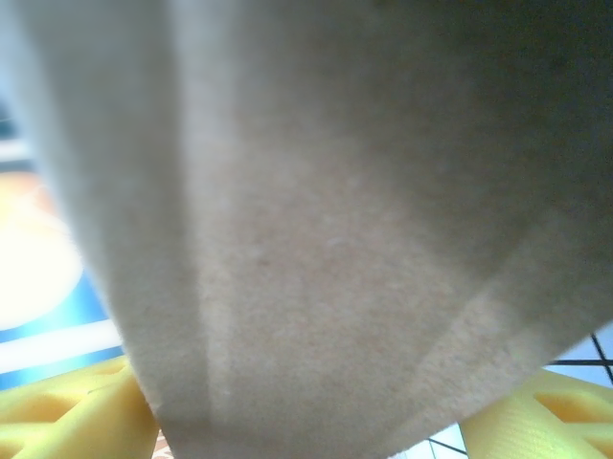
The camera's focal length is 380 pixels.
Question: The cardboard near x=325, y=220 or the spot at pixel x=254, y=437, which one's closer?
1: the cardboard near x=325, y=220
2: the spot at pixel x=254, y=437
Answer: 1

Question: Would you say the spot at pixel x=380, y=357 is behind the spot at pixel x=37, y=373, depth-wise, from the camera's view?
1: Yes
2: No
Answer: 2

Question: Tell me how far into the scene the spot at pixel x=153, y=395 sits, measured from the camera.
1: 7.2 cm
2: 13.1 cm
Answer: 1

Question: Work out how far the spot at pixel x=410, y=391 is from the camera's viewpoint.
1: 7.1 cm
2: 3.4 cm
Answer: 1

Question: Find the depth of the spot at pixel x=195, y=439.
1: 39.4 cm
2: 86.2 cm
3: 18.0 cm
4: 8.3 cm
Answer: 4

